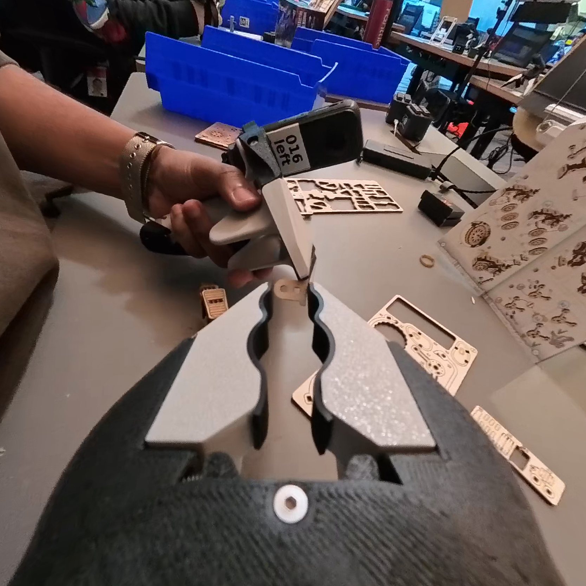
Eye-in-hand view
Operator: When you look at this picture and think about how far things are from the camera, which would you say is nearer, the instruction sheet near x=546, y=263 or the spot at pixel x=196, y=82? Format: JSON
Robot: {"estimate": "instruction sheet near x=546, y=263"}
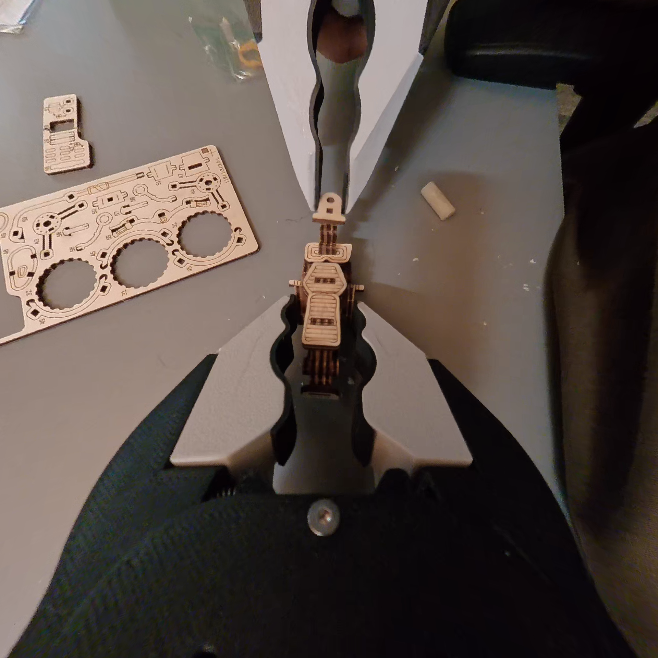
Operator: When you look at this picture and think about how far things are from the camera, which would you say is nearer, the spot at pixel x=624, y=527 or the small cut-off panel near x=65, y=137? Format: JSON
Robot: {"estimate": "spot at pixel x=624, y=527"}
